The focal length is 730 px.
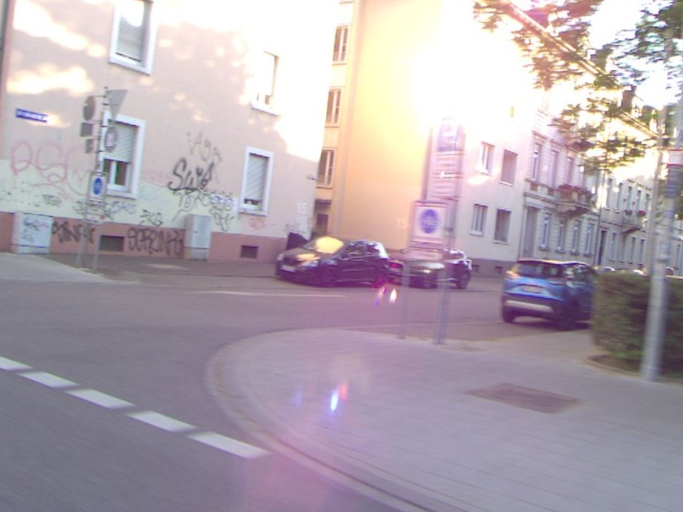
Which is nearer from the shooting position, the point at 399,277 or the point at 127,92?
the point at 127,92

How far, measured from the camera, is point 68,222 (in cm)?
1929

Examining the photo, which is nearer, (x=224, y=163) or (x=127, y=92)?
(x=127, y=92)

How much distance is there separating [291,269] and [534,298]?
297 inches

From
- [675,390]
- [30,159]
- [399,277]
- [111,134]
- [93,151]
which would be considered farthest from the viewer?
[399,277]

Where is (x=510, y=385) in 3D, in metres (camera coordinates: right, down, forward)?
(1.96, 1.44, 8.34)

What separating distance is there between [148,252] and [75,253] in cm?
239

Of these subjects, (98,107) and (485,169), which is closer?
(98,107)

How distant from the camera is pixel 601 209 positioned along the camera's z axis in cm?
4859

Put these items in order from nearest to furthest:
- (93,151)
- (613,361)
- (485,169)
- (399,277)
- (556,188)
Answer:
(613,361), (93,151), (399,277), (485,169), (556,188)

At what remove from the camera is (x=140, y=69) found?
20.6 metres

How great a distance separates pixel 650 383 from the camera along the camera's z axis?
9.05 meters

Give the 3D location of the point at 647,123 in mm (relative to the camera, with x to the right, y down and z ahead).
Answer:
(9740, -4080, 22507)

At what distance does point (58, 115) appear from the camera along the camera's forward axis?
18.8 m

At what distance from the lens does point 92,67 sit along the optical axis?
63.7 ft

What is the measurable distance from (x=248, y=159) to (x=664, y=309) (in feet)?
57.3

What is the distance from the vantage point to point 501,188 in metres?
37.1

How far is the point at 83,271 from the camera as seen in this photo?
17080 millimetres

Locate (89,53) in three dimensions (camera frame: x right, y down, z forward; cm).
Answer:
(-644, -500, 1926)

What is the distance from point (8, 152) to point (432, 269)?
11576 mm

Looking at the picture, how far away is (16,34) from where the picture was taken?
17698 mm

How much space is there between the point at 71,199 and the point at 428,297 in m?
10.3

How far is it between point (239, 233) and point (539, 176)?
22.0 m
